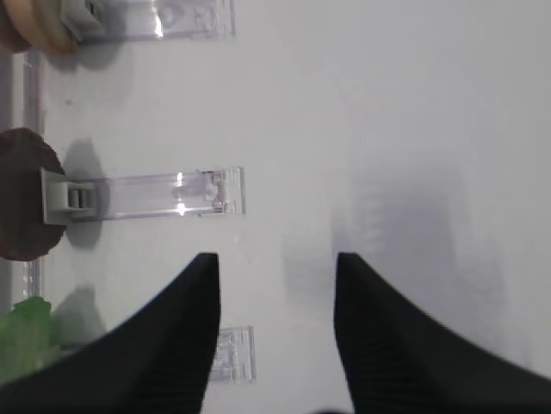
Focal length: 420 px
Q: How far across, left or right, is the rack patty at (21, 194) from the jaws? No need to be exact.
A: 17 centimeters left.
